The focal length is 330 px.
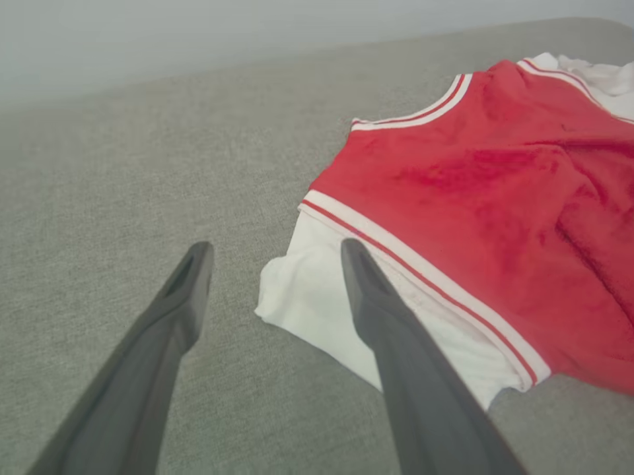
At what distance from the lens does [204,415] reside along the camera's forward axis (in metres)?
0.15

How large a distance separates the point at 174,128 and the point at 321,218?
14.9 cm

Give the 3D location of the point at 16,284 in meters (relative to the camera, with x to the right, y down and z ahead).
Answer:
(-0.176, 0.028, 0.174)

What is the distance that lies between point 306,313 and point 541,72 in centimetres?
33.6

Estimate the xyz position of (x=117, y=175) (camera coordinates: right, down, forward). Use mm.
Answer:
(-144, -44, 220)

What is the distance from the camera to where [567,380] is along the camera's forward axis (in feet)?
0.60

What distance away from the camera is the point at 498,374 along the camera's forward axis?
17.5cm

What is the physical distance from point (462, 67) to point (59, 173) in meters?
0.38

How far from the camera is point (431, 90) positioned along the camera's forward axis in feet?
0.99

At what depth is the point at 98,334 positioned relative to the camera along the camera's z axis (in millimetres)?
165

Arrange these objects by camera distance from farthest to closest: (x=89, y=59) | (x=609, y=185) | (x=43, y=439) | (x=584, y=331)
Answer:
(x=89, y=59) → (x=609, y=185) → (x=584, y=331) → (x=43, y=439)

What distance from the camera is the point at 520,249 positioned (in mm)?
205

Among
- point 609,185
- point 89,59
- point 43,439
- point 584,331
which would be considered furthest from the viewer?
point 89,59

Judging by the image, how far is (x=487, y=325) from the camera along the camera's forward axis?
17.8cm

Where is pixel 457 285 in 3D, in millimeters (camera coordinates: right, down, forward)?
(81, 28, 194)

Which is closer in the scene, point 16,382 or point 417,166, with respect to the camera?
point 16,382

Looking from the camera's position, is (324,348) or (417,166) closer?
(324,348)

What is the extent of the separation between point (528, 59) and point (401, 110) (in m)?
0.18

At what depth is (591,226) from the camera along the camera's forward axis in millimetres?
223

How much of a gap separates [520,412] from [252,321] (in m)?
0.15

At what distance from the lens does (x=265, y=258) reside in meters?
0.20

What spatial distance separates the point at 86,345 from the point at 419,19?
628mm
